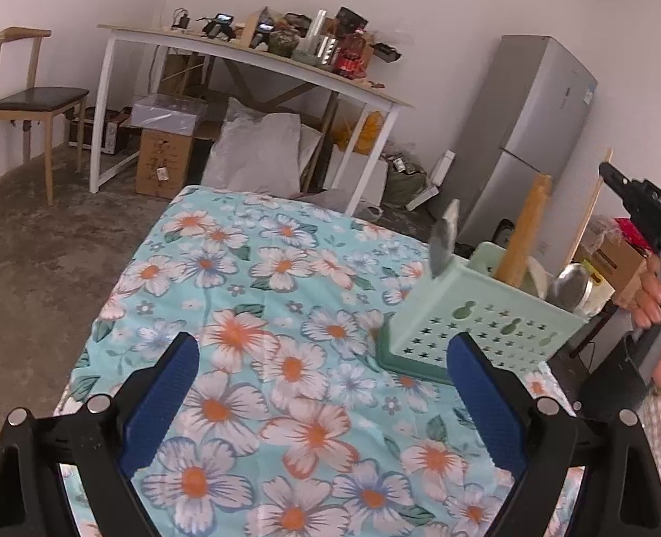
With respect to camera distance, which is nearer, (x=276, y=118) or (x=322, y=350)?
(x=322, y=350)

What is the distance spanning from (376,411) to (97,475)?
0.792 ft

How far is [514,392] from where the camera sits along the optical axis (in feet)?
0.249

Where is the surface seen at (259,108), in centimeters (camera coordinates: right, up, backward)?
(-43.1, 97.7, -179.9)

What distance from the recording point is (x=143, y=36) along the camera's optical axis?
30.97 inches

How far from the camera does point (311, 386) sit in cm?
24.5

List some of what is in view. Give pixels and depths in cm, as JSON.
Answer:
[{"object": "green utensil holder", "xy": [478, 323], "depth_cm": 27.0}, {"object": "floral tablecloth", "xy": [265, 317], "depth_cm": 28.4}]

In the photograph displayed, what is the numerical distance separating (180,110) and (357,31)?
35.37 inches

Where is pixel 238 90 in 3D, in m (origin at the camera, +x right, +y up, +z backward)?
(-0.603, 1.179, -1.873)

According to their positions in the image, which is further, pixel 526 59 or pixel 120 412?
pixel 526 59

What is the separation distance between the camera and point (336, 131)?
187.4cm

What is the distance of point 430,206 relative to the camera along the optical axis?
8.019 feet

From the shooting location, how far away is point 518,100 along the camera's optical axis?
1.619m

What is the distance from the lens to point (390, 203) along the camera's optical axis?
7.270ft

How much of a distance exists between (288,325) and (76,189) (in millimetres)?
1379

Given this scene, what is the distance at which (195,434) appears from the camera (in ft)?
0.580

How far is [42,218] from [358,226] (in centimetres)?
118.5

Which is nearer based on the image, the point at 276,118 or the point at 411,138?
the point at 276,118
